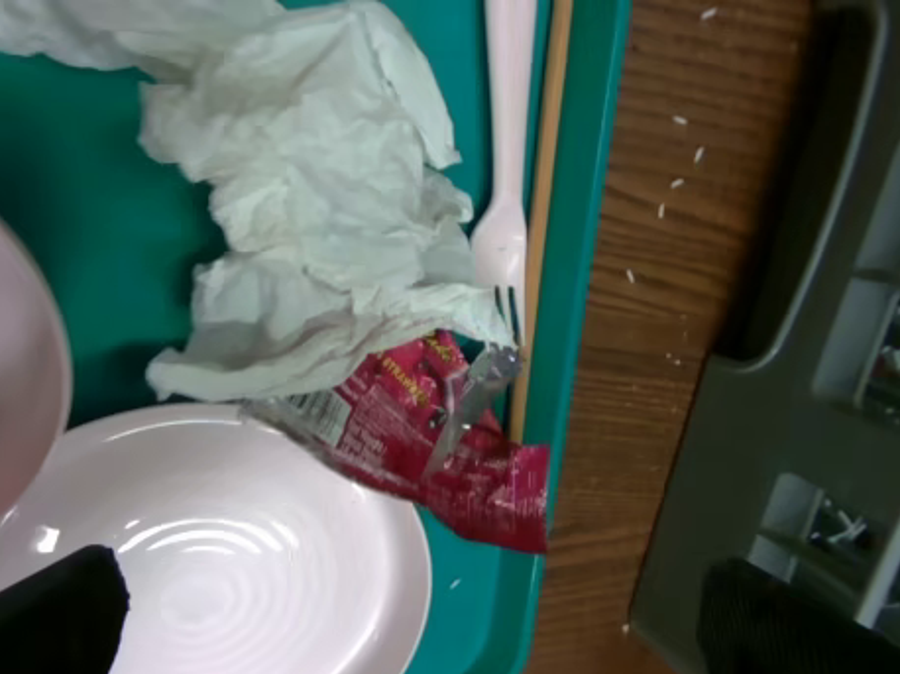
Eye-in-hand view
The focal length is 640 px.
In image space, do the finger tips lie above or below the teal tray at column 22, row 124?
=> Below.
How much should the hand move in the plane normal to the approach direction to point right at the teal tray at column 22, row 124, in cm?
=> left 11.6, up 5.1
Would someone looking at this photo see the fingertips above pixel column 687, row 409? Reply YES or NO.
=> NO.
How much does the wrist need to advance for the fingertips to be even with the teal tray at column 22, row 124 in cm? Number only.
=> 12.7
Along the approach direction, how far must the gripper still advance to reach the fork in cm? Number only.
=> 16.7
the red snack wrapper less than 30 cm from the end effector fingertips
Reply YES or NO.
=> YES.
